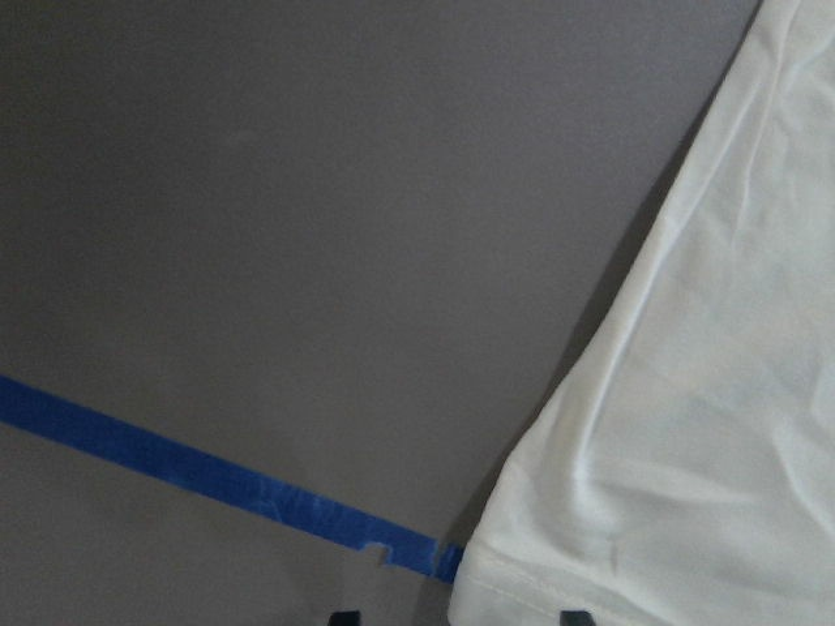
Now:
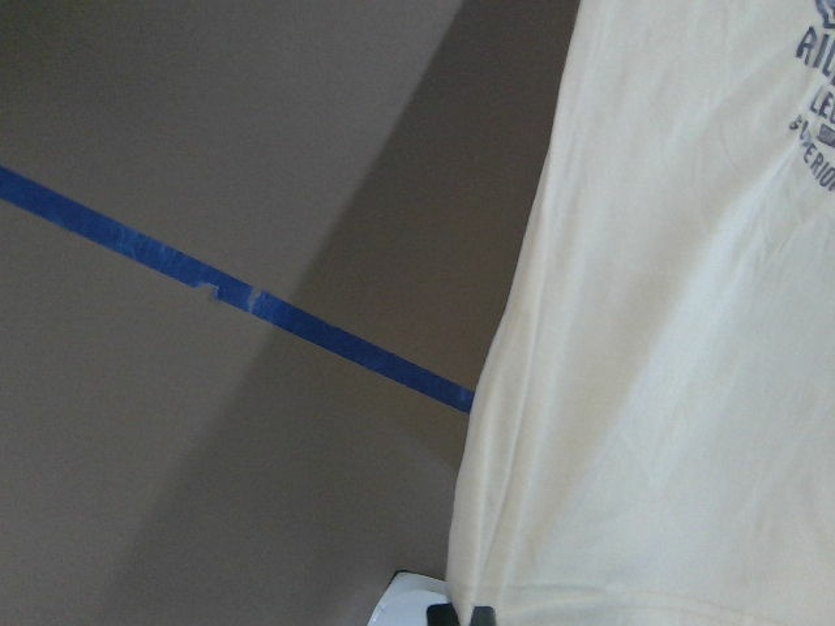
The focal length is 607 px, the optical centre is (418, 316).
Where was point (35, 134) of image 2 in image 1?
[146, 365]
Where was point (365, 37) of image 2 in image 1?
[582, 186]
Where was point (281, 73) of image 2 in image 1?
[472, 247]
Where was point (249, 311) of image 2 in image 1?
[433, 574]
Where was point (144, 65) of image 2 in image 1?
[292, 256]
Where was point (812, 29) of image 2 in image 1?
out of view
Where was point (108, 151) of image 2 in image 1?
[245, 377]
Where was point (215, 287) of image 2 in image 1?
[387, 547]
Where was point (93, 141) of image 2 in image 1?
[224, 365]
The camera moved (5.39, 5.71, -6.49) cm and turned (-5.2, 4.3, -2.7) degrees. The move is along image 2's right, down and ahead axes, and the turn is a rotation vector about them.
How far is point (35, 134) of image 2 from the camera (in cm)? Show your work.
Match in image 1: (146, 365)
Lens distortion: small
Corrected for the turn = (146, 365) rotated by (5.2, -4.3, 2.7) degrees = (89, 296)
Shift in y = 296 - 134 = 162 px
Pixels from centre = 296 - 316 = -20 px
Depth = (focal length · move down - pixels from centre · move ahead) / shift = (607 · 5.71 - (-20) · (-6.49)) / 162 = (3465.97 - 129.8) / 162 = 3336.17 / 162 = 20.6 cm
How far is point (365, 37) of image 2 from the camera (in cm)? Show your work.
Match in image 1: (582, 186)
Lens distortion: small
Corrected for the turn = (582, 186) rotated by (5.2, -4.3, 2.7) degrees = (544, 137)
Shift in x = 544 - 365 = 179 px
Pixels from centre = 544 - 418 = 126 px
Depth = (focal length · move right - pixels from centre · move ahead) / shift = (607 · 5.39 - 126 · (-6.49)) / 179 = (3271.73 - (-817.74)) / 179 = 4089.47 / 179 = 22.8 cm
